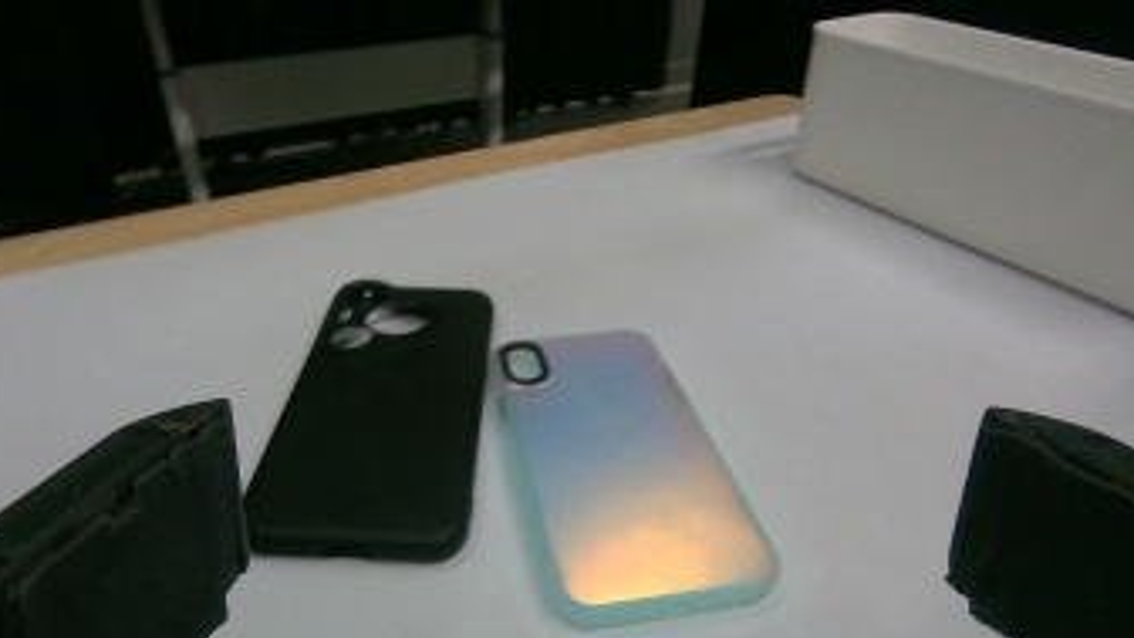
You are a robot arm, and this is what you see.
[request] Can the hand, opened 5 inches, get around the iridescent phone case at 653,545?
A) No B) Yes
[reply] B)
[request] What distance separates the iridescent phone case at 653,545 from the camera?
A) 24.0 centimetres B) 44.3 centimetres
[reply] A)
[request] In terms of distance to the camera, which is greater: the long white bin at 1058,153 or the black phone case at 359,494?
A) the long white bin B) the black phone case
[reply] A)
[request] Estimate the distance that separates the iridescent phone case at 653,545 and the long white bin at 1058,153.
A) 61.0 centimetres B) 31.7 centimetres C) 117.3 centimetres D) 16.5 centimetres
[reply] B)
